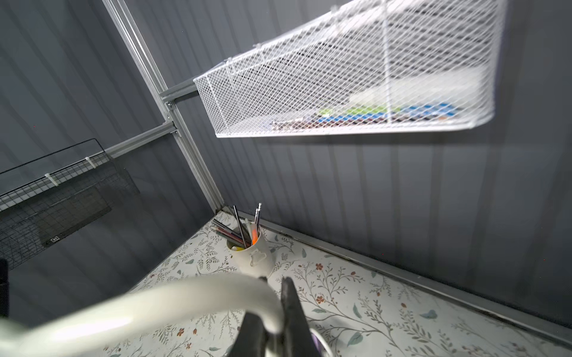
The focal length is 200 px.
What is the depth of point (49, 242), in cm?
45.7
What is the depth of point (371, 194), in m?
0.40
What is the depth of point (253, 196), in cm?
70.8
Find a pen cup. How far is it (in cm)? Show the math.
Location: (253, 259)
Opposite edges: (239, 269), (269, 250)
Span in pixels = sqrt((269 - 239)^2 + (269 - 250)^2) = 36 px
Physical span ≈ 8.5 cm
Depth = focal length * physical span / span in pixels = 200 * 8.5 / 36 = 47.2 cm
